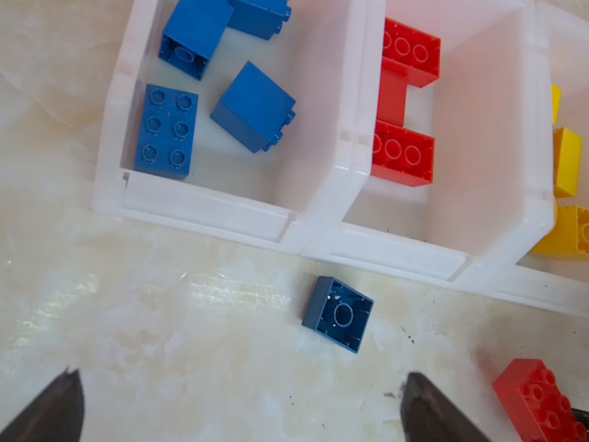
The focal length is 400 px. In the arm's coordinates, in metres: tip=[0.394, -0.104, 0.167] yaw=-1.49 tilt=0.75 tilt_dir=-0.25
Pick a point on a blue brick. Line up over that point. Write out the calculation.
Blue brick: pixel (163, 148)
Where the gripper would land: (167, 317)
Offset right in the picture ≈ -0.008 m
Offset up in the picture ≈ 0.089 m
Picture right, in the arm's axes = (cos(yaw), sin(yaw)) = (cos(-1.49), sin(-1.49)) = (0.081, -0.997)
Picture up, in the arm's axes = (-sin(yaw), cos(yaw)) = (0.997, 0.081)
Move = offset right × picture right + offset up × picture up = -0.008 × (0.081, -0.997) + 0.089 × (0.997, 0.081) = (0.088, 0.015) m
Goal = tip + move = (0.394, -0.104) + (0.088, 0.015) = (0.482, -0.089) m
Length of the move = √(0.088² + 0.015²) = 0.089 m
Lined up before the move (within 0.02 m)? 0.089 ≥ 0.02, so no
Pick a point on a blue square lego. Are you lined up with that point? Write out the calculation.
Blue square lego: pixel (196, 26)
Where the gripper would land: (167, 317)
Offset right in the picture ≈ 0.007 m
Offset up in the picture ≈ 0.157 m
Picture right, in the arm's axes = (cos(yaw), sin(yaw)) = (cos(-1.49), sin(-1.49)) = (0.081, -0.997)
Picture up, in the arm's axes = (-sin(yaw), cos(yaw)) = (0.997, 0.081)
Move = offset right × picture right + offset up × picture up = 0.007 × (0.081, -0.997) + 0.157 × (0.997, 0.081) = (0.157, 0.006) m
Goal = tip + move = (0.394, -0.104) + (0.157, 0.006) = (0.551, -0.098) m
Length of the move = √(0.157² + 0.006²) = 0.157 m
Lined up (within 0.02 m)? 0.157 ≥ 0.02, so no
